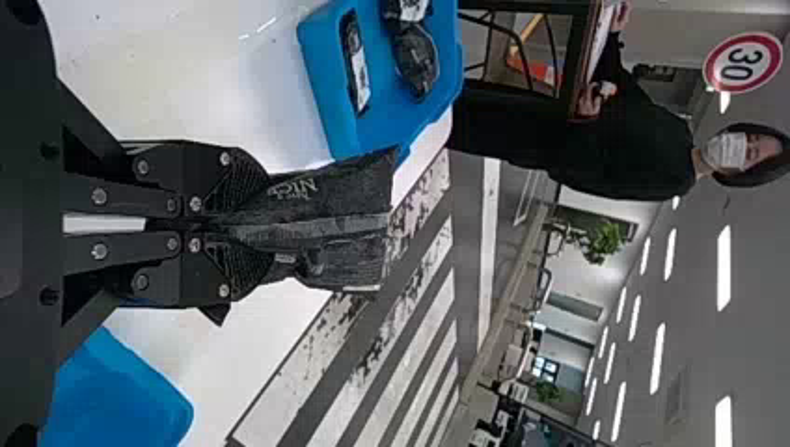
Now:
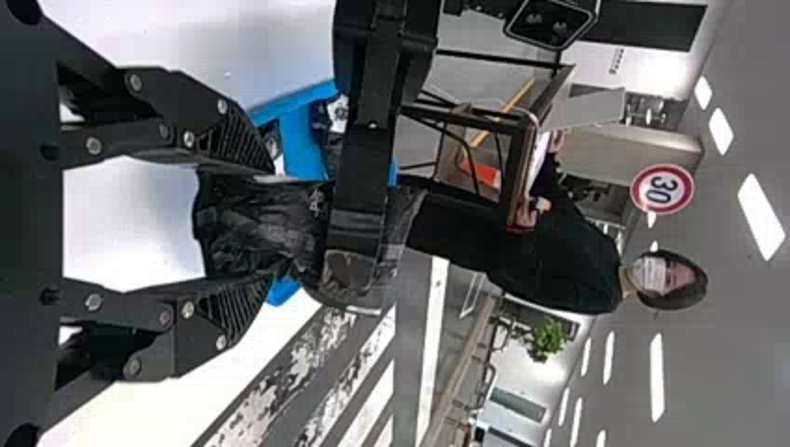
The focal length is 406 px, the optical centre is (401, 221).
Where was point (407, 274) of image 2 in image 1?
[458, 188]
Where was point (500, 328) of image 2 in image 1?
[554, 234]
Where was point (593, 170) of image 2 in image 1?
[657, 53]
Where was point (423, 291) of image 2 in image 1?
[476, 202]
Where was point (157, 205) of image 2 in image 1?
[266, 101]
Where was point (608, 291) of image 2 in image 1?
[680, 174]
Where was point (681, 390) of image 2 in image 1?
[750, 279]
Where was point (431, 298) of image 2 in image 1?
[484, 208]
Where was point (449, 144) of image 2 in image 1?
[497, 39]
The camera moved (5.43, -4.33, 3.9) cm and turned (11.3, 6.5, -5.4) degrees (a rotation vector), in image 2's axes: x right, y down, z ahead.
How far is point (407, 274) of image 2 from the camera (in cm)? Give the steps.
In image 1: (458, 188)
Lens distortion: small
With the camera's turn undone = (458, 188) rotated by (-11.3, -6.5, 5.4) degrees = (411, 272)
Parallax in x = 411 − 407 = 4 px, too small to triangulate
Depth by eye ≈ 359.5 cm
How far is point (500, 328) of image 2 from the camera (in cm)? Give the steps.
In image 1: (554, 234)
Lens distortion: small
With the camera's turn undone = (554, 234) rotated by (-11.3, -6.5, 5.4) degrees = (501, 326)
Parallax in y = 326 − 328 = -2 px, too small to triangulate
Depth by eye ≈ 875.5 cm
